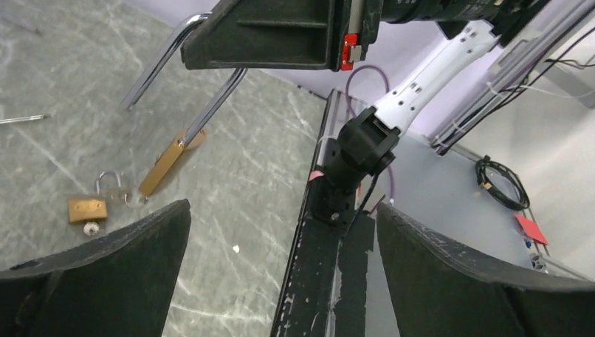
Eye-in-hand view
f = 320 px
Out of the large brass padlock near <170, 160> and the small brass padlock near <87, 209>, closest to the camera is the large brass padlock.
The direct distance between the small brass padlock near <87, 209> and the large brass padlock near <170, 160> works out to 22.5 cm.
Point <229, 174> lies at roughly 49.1 cm from the camera.
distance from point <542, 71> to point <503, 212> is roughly 31.6 cm
